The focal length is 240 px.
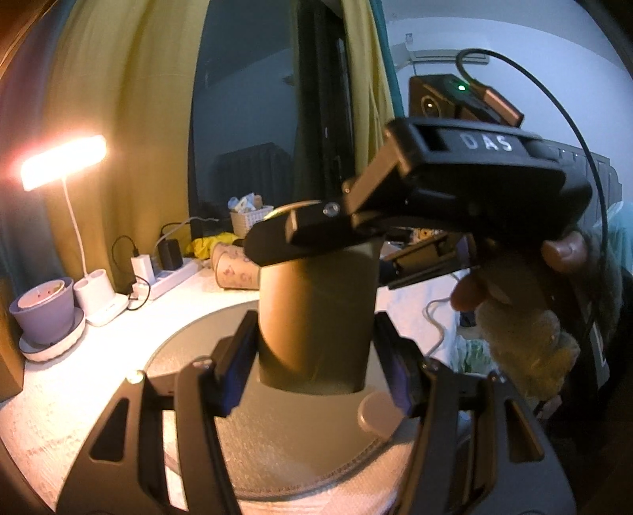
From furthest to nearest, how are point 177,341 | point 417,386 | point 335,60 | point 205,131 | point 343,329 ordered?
1. point 335,60
2. point 205,131
3. point 177,341
4. point 343,329
5. point 417,386

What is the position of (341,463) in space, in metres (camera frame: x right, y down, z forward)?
(0.021, 0.159, 0.135)

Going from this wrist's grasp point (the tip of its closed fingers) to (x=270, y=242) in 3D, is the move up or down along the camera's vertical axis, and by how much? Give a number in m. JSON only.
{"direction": "up", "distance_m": 0.040}

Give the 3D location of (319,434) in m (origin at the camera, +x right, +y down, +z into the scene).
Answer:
(0.004, 0.150, 0.164)

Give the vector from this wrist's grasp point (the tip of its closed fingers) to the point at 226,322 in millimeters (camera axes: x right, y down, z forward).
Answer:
(-133, 65, 208)

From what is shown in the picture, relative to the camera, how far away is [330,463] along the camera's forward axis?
0.14 meters

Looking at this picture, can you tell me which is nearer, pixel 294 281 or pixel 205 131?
pixel 294 281

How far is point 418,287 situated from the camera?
41.1cm

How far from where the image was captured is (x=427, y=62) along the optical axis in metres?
1.58

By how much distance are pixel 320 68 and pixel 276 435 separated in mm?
1467

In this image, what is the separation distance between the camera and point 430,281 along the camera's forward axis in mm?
426

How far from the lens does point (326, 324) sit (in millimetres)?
90

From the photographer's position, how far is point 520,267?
0.257 feet

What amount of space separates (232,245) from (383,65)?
4.413 ft

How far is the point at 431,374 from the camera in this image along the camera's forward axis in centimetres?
6.8

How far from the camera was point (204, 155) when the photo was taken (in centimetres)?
65.1

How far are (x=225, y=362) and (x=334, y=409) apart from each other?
16.2 cm

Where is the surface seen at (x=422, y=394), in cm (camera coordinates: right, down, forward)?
(3.5, 4.5, 6.4)

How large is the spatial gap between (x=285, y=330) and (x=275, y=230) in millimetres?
39

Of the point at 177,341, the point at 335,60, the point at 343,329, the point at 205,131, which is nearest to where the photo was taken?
the point at 343,329

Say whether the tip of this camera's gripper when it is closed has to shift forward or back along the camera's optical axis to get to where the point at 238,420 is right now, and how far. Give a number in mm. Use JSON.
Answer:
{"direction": "forward", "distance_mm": 46}

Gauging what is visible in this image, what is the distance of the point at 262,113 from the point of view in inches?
37.37

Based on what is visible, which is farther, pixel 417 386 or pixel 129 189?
pixel 129 189

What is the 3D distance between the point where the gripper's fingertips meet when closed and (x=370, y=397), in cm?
12.2

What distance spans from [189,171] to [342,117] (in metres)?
0.92

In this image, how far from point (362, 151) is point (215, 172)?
2.490 ft

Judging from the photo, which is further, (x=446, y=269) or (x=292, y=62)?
(x=292, y=62)
